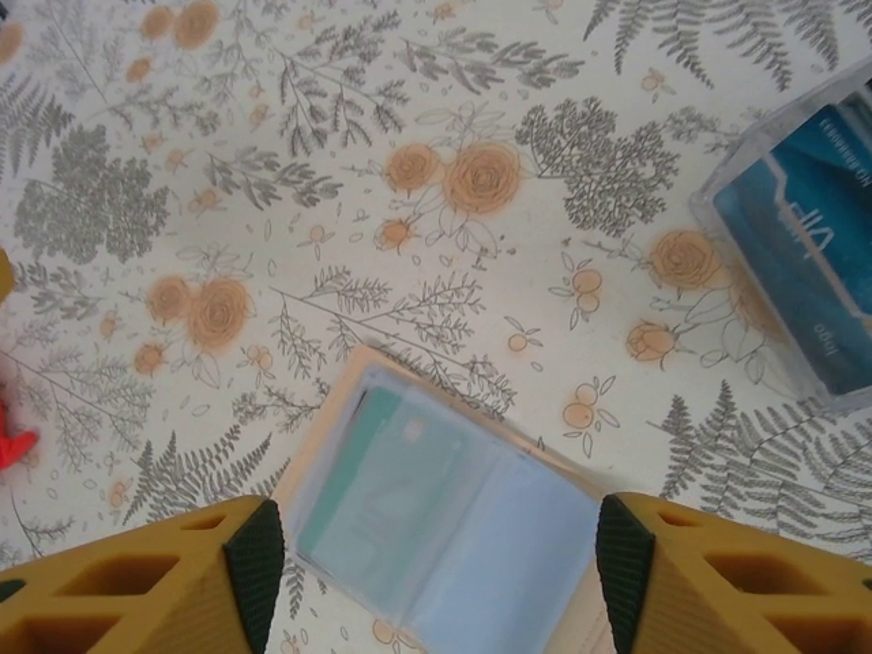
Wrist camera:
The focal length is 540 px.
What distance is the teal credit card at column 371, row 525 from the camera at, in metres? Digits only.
0.247
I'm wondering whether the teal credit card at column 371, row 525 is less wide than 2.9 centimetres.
No
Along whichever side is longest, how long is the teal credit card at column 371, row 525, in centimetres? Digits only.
9.1
